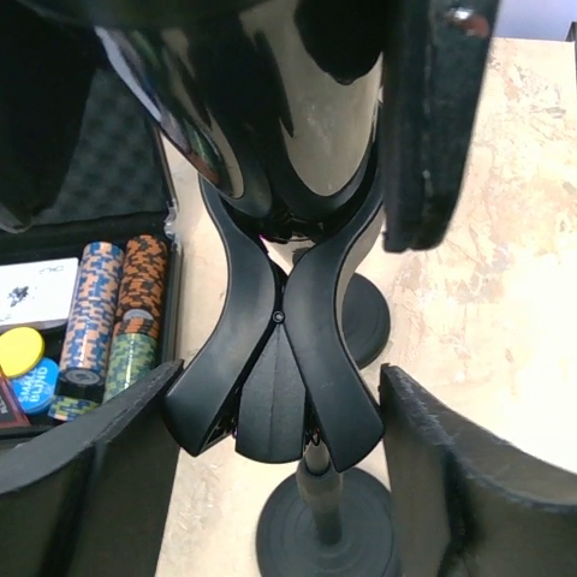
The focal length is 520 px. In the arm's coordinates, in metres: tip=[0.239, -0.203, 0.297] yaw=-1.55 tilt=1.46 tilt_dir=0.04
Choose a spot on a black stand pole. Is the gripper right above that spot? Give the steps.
Black stand pole: at (325, 531)
Going straight down, the gripper lands at: (281, 377)
Gap right in the image ≈ -0.009 m, after correcting for the viewing angle (in raw pixels, the point is right of the landing spot)
Gap up in the image ≈ 0.006 m, after correcting for the viewing angle (in raw pixels, the point is below the landing spot)
Image right, in the arm's axes = (cos(yaw), sin(yaw)) = (cos(-1.55), sin(-1.55)) = (0.021, -1.000)
Image up, in the arm's axes = (-sin(yaw), cos(yaw)) = (1.000, 0.021)
Move = gap right × image right + gap up × image up = -0.009 × (0.021, -1.000) + 0.006 × (1.000, 0.021) = (0.006, 0.009) m
New position = tip + move = (0.239, -0.203) + (0.006, 0.009) = (0.245, -0.194) m
Distance to move = √(0.006² + 0.009²) = 0.011 m
Lined up (within 0.02 m)? 0.011 < 0.02, so yes
